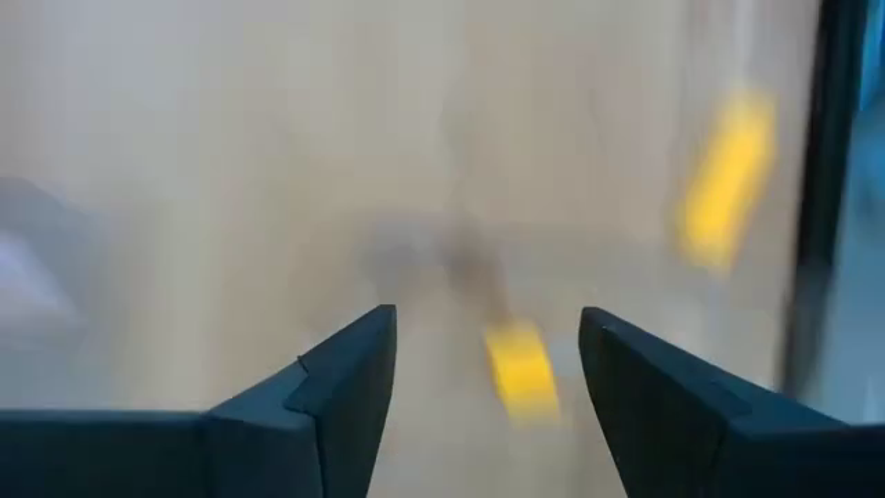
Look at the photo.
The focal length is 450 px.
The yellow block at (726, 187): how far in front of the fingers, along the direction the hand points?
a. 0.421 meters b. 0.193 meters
b. 0.193 meters
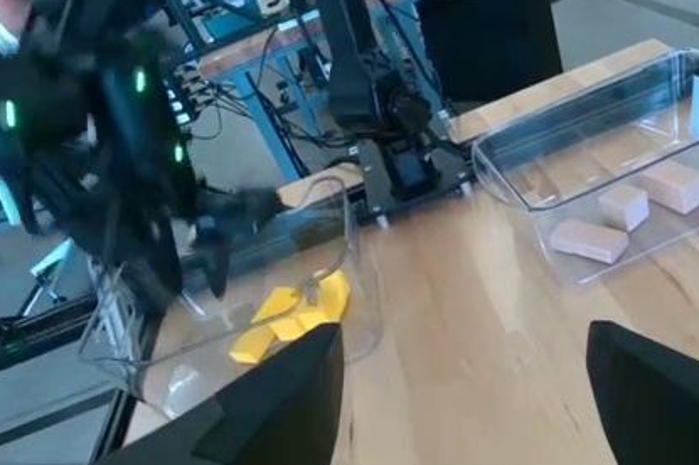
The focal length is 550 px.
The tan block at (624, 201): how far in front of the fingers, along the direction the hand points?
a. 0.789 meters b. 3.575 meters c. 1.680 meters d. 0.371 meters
d. 0.371 meters
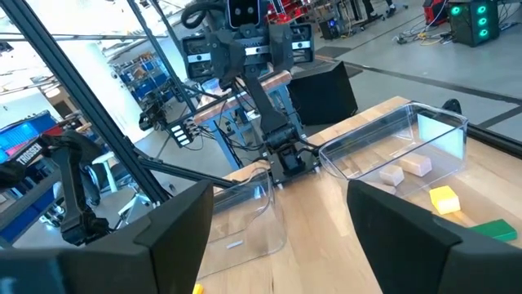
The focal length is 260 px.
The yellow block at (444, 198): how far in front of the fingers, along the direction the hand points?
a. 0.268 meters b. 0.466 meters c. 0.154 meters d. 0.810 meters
a. 0.268 meters
